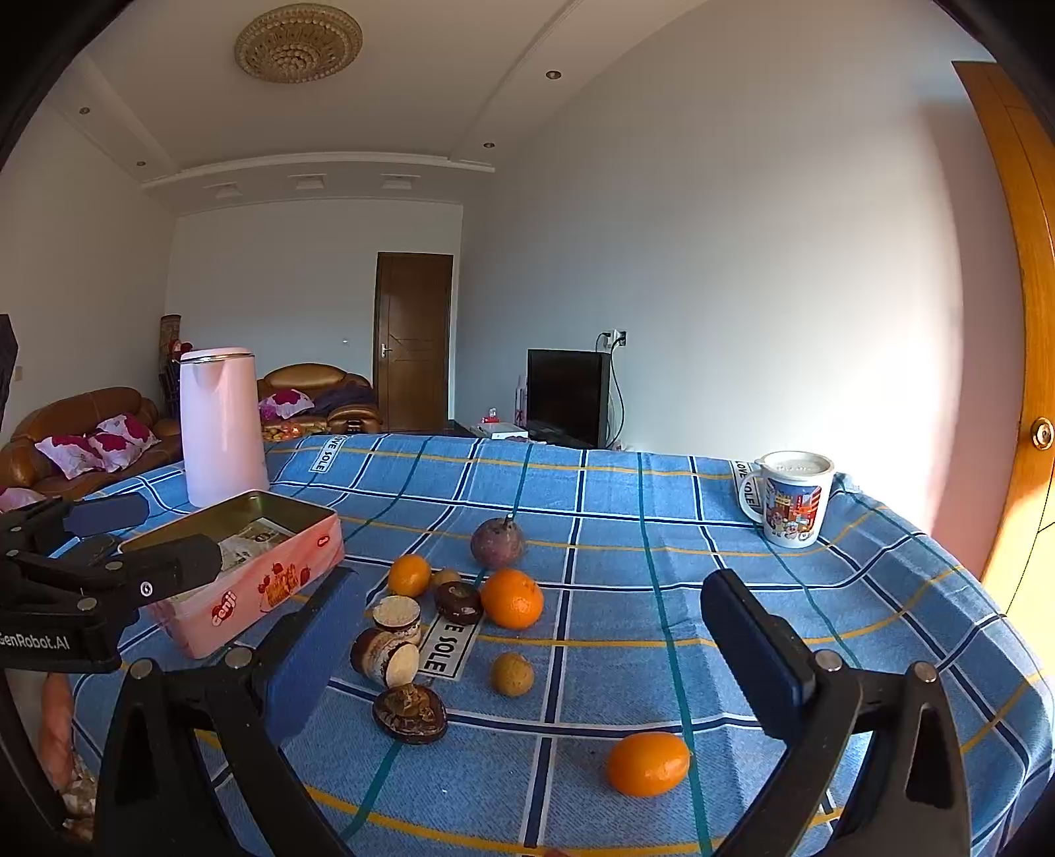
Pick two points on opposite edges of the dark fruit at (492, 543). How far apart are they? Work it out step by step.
Actual size ≈ 4.8 cm
Edges: (471, 549), (523, 536)
Apparent size = sqrt((523 - 471)^2 + (549 - 536)^2) = 54 px
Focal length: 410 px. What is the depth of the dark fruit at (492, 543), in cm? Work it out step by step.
Distance from the camera = focal length * actual size / apparent size = 410 * 4.8 / 54 = 36.4 cm
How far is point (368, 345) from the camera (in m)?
4.131
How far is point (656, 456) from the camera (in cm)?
55.5
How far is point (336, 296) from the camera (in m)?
3.814
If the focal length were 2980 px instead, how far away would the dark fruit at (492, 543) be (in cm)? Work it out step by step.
Distance from the camera = focal length * actual size / apparent size = 2980 * 4.8 / 54 = 264.9 cm
